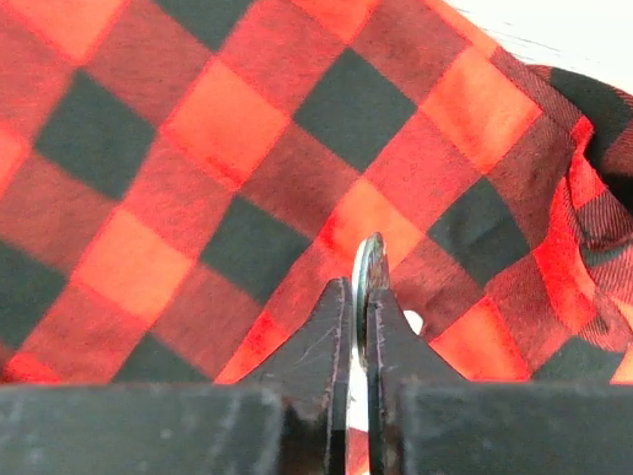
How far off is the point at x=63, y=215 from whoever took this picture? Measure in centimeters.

23.3

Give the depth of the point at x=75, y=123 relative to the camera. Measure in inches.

8.8

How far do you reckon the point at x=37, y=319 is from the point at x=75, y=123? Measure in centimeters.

8.7

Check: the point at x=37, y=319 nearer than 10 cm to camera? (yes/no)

No

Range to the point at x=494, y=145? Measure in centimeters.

19.9

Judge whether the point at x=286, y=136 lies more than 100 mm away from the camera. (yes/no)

Yes

